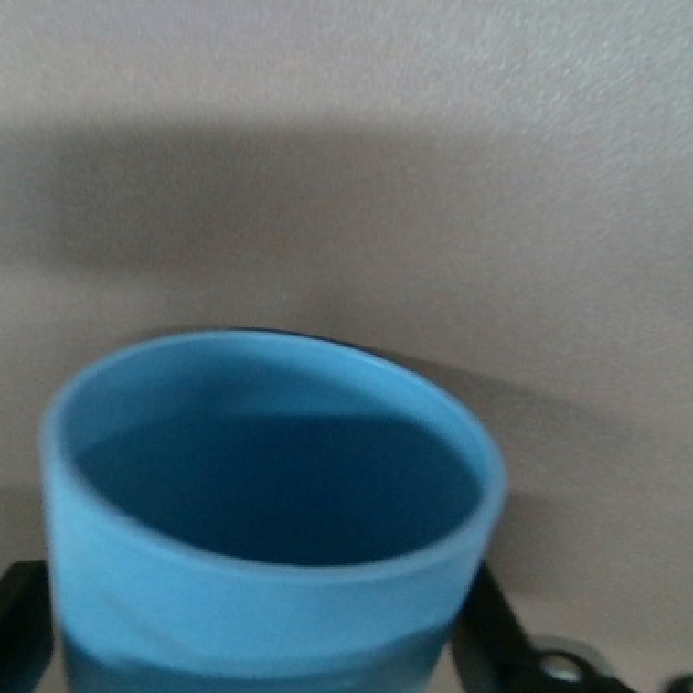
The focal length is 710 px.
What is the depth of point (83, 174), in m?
0.155
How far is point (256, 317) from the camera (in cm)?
16.0
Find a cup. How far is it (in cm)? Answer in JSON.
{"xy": [277, 505], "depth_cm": 16.6}
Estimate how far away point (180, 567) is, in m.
0.098
